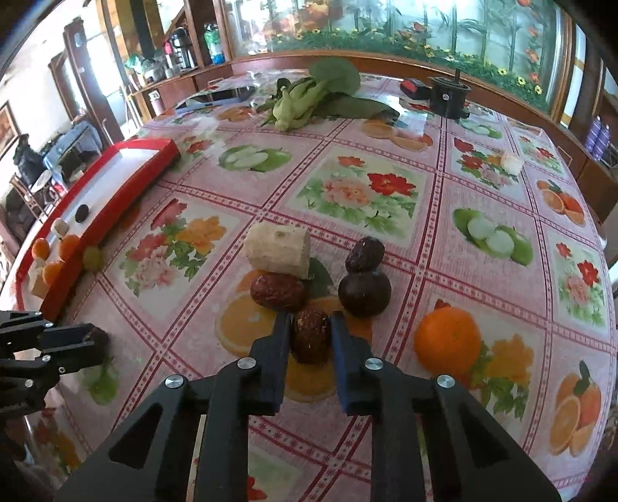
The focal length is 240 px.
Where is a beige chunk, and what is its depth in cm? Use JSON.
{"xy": [279, 251], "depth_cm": 12.4}
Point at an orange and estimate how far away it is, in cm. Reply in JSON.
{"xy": [448, 342], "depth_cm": 9.0}
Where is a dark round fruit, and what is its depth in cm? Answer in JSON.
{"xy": [364, 291], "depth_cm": 11.7}
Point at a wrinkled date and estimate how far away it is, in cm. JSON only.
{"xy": [364, 254], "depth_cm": 13.3}
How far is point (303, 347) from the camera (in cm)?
11.0
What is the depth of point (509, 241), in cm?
14.5
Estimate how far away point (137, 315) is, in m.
0.137
